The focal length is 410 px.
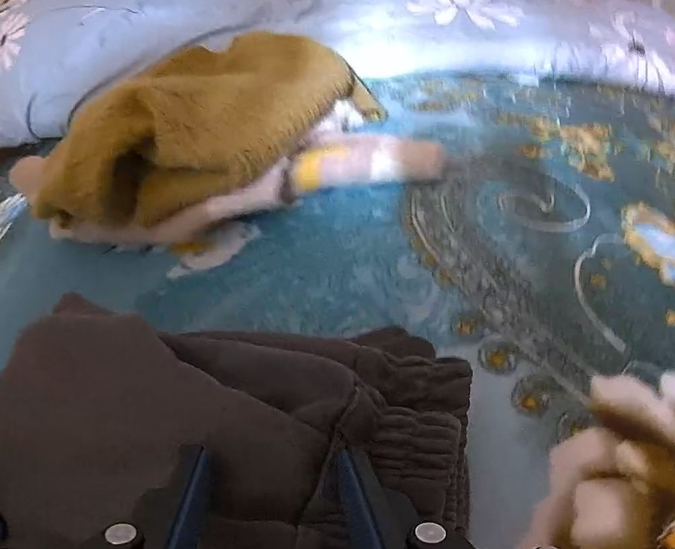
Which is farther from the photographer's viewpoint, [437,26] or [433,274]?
[437,26]

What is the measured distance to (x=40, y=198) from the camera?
313 millimetres

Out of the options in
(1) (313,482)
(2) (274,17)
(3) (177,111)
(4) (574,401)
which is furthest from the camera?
(2) (274,17)

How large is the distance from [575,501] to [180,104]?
34.3 centimetres

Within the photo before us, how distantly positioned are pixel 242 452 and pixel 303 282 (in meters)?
0.162

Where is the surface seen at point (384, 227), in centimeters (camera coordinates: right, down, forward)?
(3.3, -3.3, 28.6)

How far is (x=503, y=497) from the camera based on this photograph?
0.149m

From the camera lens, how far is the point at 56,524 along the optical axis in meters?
0.104

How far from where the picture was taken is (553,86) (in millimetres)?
431

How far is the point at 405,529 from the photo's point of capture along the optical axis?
7.2cm

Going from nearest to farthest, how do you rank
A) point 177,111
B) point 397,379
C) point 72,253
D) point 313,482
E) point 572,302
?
1. point 313,482
2. point 397,379
3. point 572,302
4. point 177,111
5. point 72,253

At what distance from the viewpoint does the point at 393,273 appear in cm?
25.3

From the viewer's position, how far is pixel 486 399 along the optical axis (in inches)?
7.24

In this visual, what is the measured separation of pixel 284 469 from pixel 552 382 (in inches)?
5.75

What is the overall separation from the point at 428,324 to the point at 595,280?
11.6 centimetres

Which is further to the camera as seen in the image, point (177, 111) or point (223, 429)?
point (177, 111)

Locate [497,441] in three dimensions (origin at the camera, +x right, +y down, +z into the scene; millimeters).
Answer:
(76, 72, 168)

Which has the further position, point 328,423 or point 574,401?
point 574,401

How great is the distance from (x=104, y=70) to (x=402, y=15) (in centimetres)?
50.1

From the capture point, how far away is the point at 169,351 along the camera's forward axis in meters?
0.130

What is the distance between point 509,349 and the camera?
0.201 metres

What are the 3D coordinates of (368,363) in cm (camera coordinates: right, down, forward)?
(1.1, 2.9, 13.4)

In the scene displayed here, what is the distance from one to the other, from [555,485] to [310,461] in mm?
119
